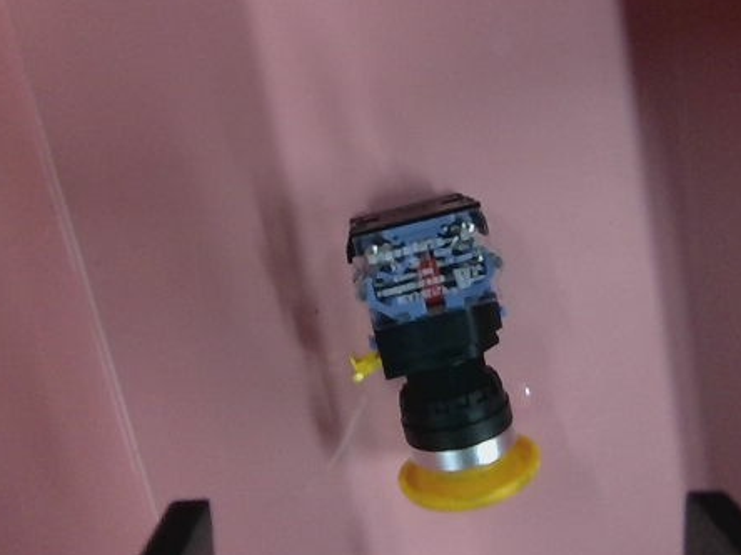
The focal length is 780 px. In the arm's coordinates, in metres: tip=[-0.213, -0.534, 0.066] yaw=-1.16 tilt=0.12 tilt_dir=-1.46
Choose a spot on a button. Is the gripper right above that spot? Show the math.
Button: pixel (441, 339)
Going straight down, the gripper lands at: (418, 443)
Error right in the picture ≈ 0.006 m
Error up in the picture ≈ 0.028 m
Picture right, in the arm's axes = (cos(yaw), sin(yaw)) = (cos(-1.16), sin(-1.16)) = (0.399, -0.917)
Picture up, in the arm's axes = (-sin(yaw), cos(yaw)) = (0.917, 0.399)
Move = error right × picture right + error up × picture up = 0.006 × (0.399, -0.917) + 0.028 × (0.917, 0.399) = (0.028, 0.006) m
Goal = tip + move = (-0.213, -0.534) + (0.028, 0.006) = (-0.185, -0.528) m
Distance to move = √(0.028² + 0.006²) = 0.029 m
Lined up (within 0.02 m)? 0.029 ≥ 0.02, so no
